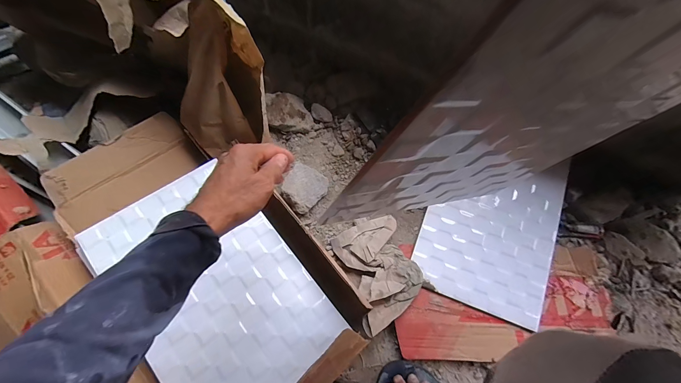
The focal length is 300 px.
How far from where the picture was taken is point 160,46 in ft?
1.948

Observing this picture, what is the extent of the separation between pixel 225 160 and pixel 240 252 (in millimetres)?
233

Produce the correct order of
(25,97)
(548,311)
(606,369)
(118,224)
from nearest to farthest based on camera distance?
1. (606,369)
2. (118,224)
3. (548,311)
4. (25,97)

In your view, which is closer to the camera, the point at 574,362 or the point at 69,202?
the point at 574,362

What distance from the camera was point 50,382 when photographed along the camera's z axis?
168 millimetres

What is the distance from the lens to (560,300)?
0.564 metres

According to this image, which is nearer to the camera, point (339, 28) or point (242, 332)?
point (242, 332)

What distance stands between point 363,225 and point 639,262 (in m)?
0.566

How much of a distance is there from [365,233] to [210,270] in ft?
0.940

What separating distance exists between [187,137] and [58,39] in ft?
1.069

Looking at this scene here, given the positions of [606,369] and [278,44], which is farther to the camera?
[278,44]

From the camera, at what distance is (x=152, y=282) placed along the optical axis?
0.729 feet

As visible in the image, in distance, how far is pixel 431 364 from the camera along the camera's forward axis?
538 mm

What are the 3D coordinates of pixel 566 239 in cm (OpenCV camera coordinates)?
(47.1, 10.0, 62.3)

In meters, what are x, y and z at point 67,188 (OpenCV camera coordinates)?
(-0.487, -0.005, 0.534)

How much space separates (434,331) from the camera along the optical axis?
0.546 m

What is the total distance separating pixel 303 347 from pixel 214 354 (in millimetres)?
128

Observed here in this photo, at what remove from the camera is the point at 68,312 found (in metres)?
0.197

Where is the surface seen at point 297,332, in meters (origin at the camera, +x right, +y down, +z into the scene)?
(-0.066, 0.218, 0.465)

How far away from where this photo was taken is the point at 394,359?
0.533 meters

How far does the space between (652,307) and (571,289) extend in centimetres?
17.9

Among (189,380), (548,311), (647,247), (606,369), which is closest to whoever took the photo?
(606,369)

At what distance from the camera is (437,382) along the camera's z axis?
51.5cm
